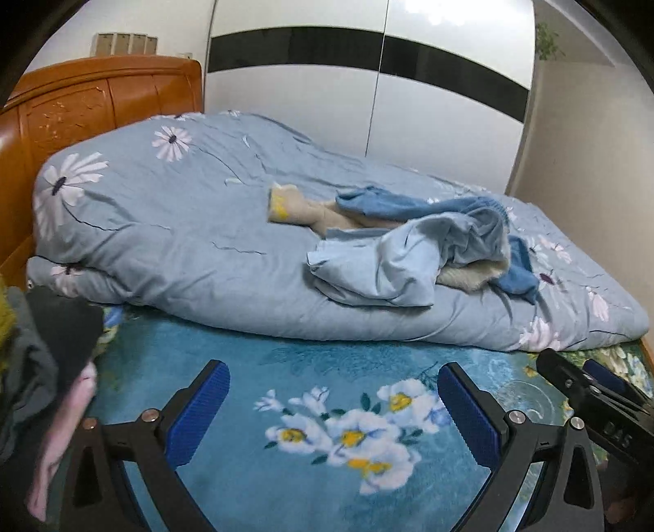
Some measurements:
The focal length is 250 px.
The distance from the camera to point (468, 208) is 36 centimetres.
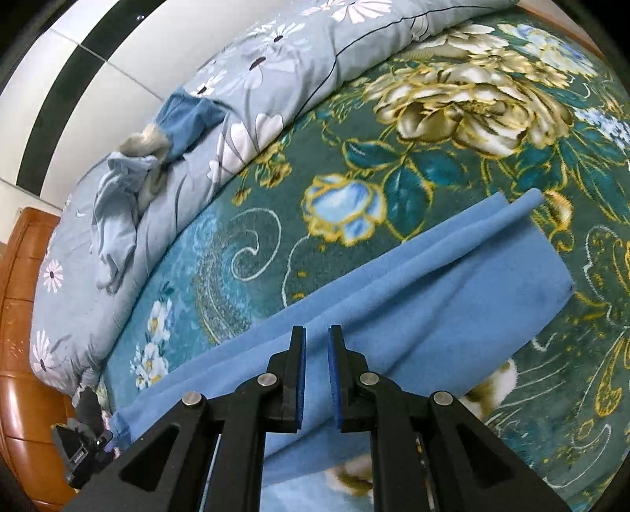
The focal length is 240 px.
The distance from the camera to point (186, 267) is 31 centimetres.
